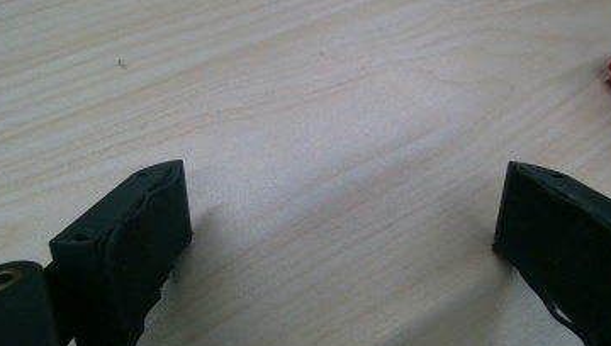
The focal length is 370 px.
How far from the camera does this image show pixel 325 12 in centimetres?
13.9

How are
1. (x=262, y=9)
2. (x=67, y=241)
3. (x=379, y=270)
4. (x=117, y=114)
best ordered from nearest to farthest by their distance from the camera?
(x=67, y=241) → (x=379, y=270) → (x=117, y=114) → (x=262, y=9)

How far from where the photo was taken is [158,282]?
0.077 m

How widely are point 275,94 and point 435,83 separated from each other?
0.054 meters

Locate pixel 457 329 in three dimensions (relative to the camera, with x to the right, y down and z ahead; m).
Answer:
(0.037, 0.038, 0.090)

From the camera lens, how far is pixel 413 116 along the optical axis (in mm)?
118

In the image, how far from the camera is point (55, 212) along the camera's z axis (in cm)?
10.5

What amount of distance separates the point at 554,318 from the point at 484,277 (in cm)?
1.8

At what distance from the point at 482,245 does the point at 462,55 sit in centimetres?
6.9

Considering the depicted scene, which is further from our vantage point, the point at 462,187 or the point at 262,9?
the point at 262,9

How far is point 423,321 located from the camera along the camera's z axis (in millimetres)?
91

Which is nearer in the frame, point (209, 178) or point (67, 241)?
point (67, 241)

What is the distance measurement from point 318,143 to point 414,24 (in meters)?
0.063

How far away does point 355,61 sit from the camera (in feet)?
0.421

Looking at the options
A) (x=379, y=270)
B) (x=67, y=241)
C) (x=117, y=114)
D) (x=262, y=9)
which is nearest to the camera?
(x=67, y=241)

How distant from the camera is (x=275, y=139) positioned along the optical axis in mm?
115

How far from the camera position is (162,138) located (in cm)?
11.6

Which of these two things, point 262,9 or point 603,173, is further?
point 262,9

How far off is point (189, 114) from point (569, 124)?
0.400ft

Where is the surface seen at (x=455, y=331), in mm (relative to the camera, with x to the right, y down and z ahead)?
(36, 39, 90)

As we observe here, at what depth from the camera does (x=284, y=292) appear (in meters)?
0.095

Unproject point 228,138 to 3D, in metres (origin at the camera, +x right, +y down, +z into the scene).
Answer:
(-0.024, -0.011, 0.115)

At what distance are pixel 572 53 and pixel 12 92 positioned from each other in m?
0.196
